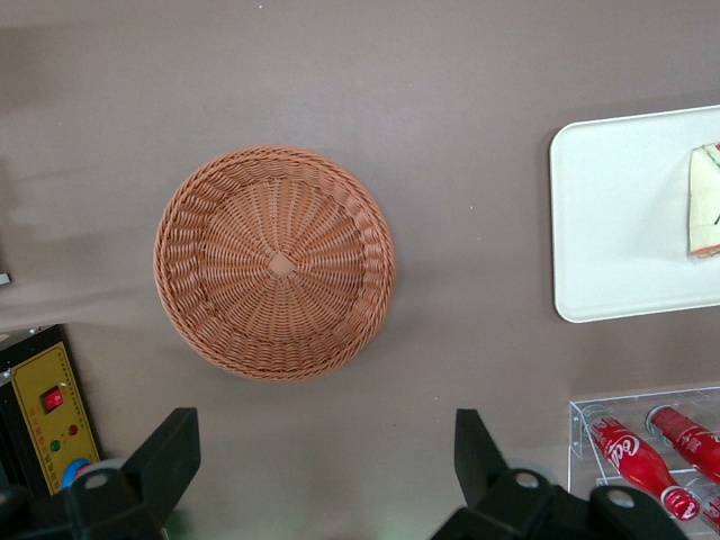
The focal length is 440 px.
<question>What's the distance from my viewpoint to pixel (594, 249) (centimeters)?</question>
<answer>58.6 centimeters.</answer>
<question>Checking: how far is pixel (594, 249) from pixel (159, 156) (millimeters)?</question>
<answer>584 millimeters.</answer>
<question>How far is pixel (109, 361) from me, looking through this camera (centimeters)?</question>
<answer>60.7 centimeters.</answer>
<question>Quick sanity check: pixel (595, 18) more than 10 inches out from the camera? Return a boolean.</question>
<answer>True</answer>
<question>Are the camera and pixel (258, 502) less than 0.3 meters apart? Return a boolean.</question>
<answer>False</answer>
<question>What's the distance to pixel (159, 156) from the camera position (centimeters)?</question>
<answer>55.2 centimeters.</answer>
